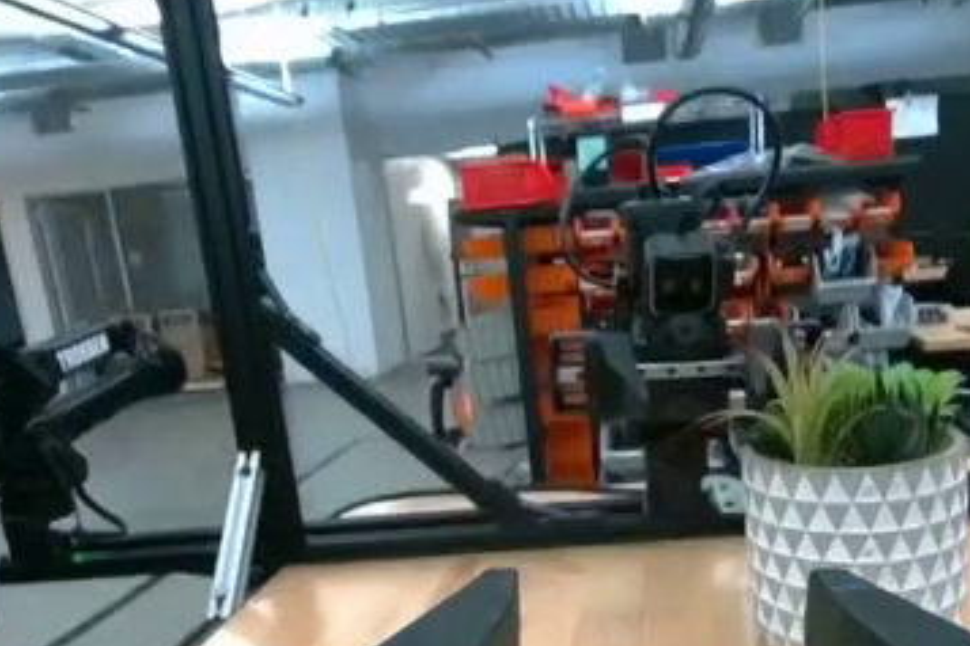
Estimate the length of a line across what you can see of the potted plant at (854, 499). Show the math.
Real size ~ 11.9 cm
Edges: (748, 506), (965, 493)
Size in pixels = sqrt((965 - 748)**2 + (506 - 493)**2) = 217 px
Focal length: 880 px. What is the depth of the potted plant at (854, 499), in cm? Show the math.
Distance from the camera = focal length * real size / size in pixels = 880 * 11.9 / 217 = 48.3 cm
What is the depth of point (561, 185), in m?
2.562
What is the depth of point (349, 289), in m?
5.128
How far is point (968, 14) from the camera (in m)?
4.332
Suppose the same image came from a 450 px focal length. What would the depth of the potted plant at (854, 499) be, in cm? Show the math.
Distance from the camera = focal length * real size / size in pixels = 450 * 11.9 / 217 = 24.7 cm
